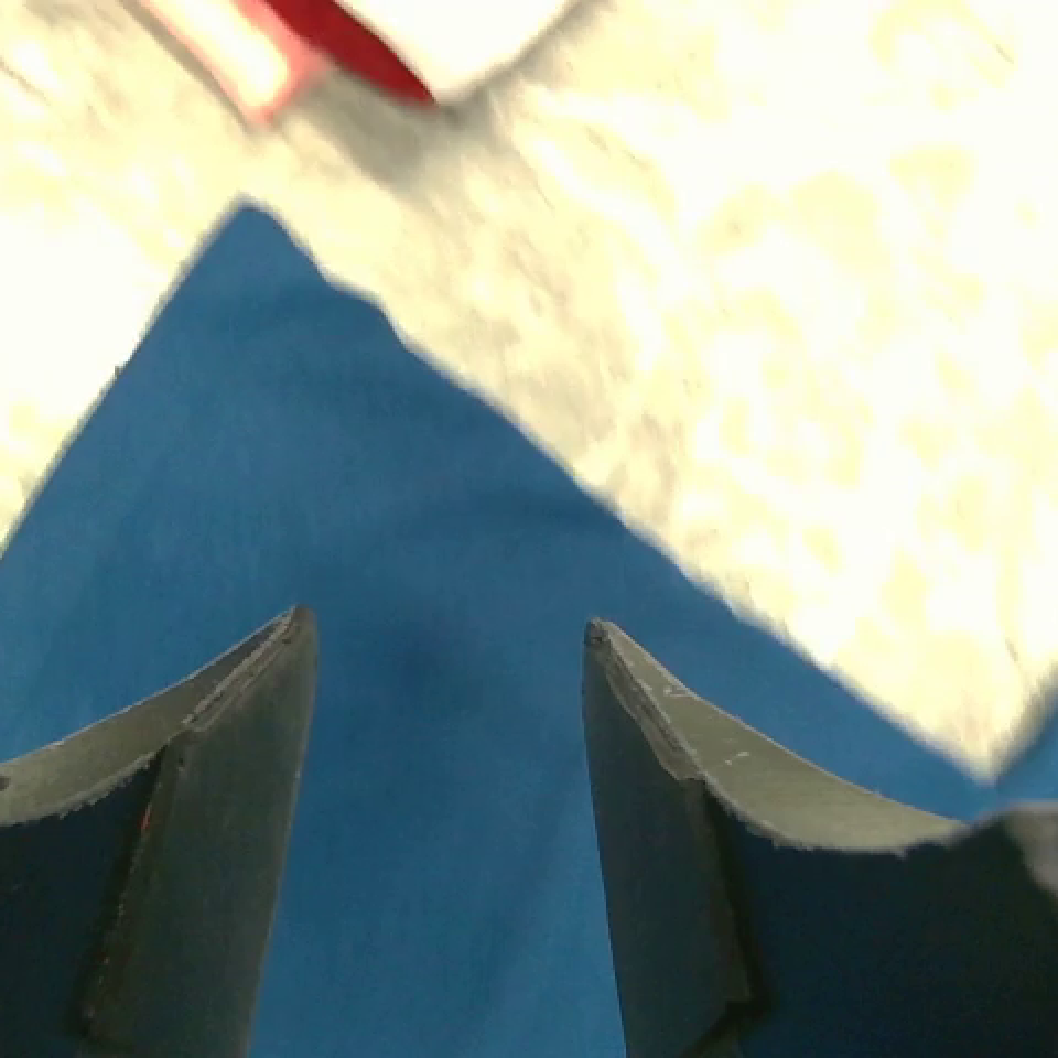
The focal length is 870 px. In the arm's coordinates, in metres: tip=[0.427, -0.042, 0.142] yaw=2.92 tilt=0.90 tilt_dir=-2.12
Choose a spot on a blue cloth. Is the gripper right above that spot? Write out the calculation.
Blue cloth: at (272, 461)
Where the gripper would land: (313, 575)
Error right in the image ≈ -0.013 m
Error up in the image ≈ 0.034 m
Image right, in the arm's axes = (cos(yaw), sin(yaw)) = (cos(2.92), sin(2.92)) = (-0.976, 0.220)
Image up, in the arm's axes = (-sin(yaw), cos(yaw)) = (-0.220, -0.976)
Move = error right × image right + error up × image up = -0.013 × (-0.976, 0.220) + 0.034 × (-0.220, -0.976) = (0.005, -0.036) m
Goal = tip + move = (0.427, -0.042) + (0.005, -0.036) = (0.432, -0.078) m
Distance to move = √(0.005² + (-0.036)²) = 0.036 m
Lined up (within 0.02 m)? 0.036 ≥ 0.02, so no
